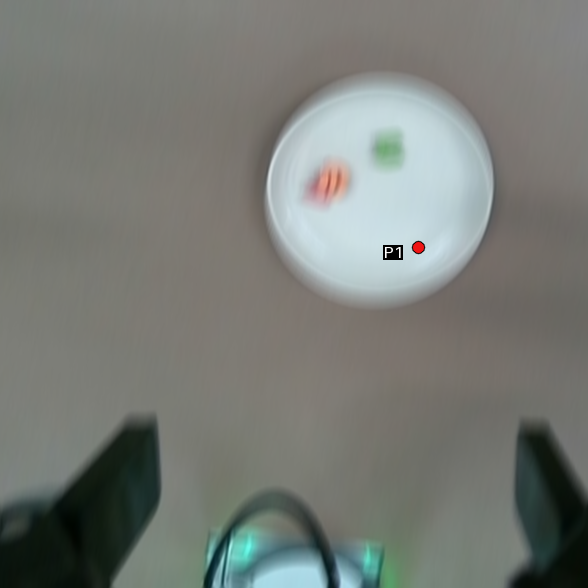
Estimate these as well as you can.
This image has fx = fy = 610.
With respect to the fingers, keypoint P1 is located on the right.
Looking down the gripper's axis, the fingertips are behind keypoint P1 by 408 millimetres.
